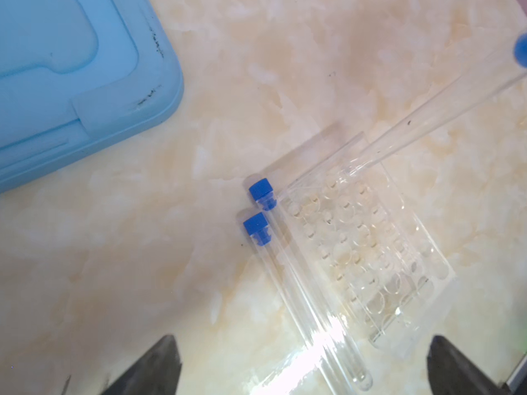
- Check whether the rack at (365,254) sits less than 0.22 m away from the jaw tips. (yes/no)
- Yes.
